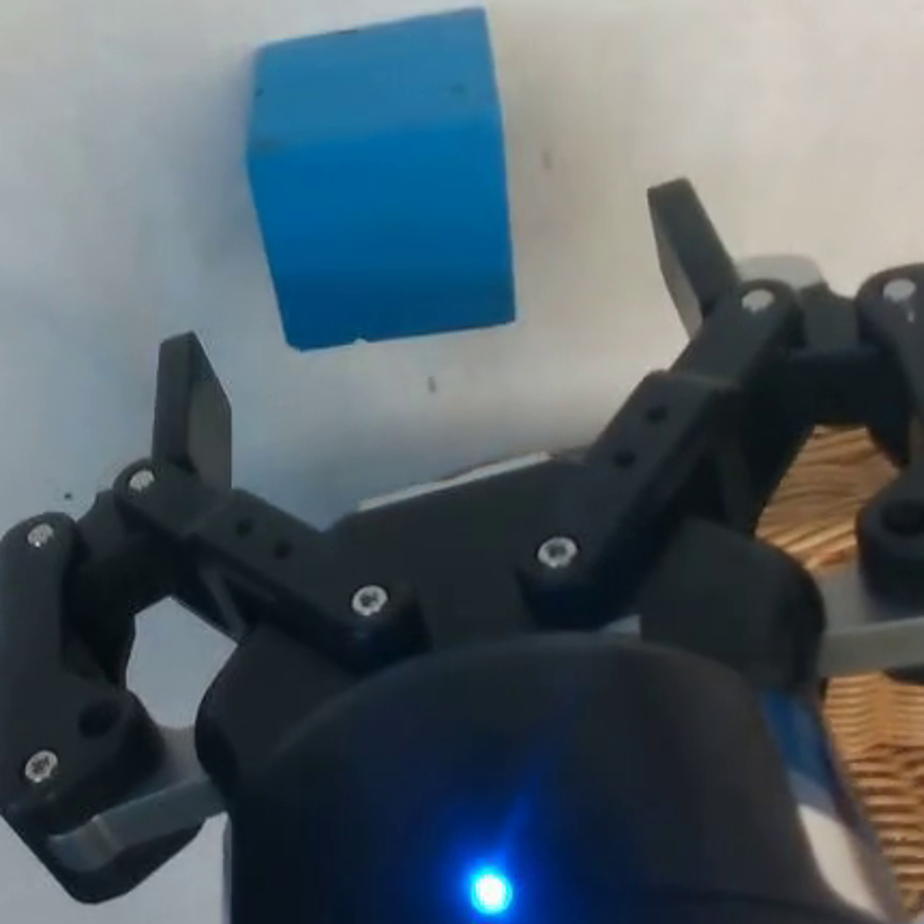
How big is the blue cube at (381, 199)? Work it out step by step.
Real size: about 6.7 cm
Edge pixels: (359, 27), (400, 336)
Apparent size = sqrt((400 - 359)^2 + (336 - 27)^2) = 312 px
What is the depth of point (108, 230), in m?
0.322
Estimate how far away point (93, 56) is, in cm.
29.3
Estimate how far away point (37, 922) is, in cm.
54.1
